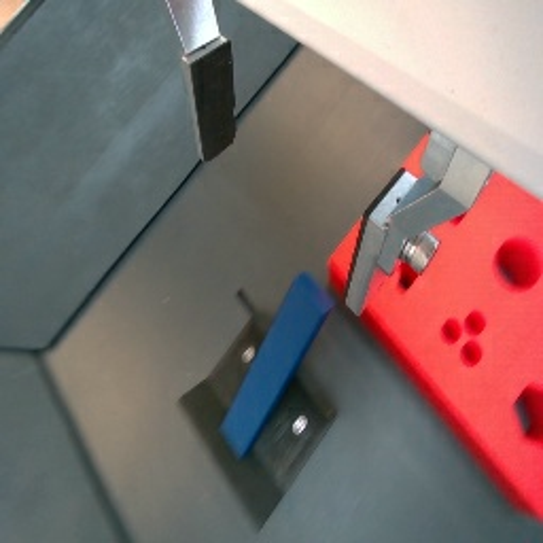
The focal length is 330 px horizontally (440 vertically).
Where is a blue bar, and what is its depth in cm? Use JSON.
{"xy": [306, 306], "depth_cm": 26.0}
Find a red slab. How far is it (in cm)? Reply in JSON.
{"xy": [467, 331], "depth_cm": 29.2}
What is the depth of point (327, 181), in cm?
40.0
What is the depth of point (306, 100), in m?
0.43
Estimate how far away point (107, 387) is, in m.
0.39
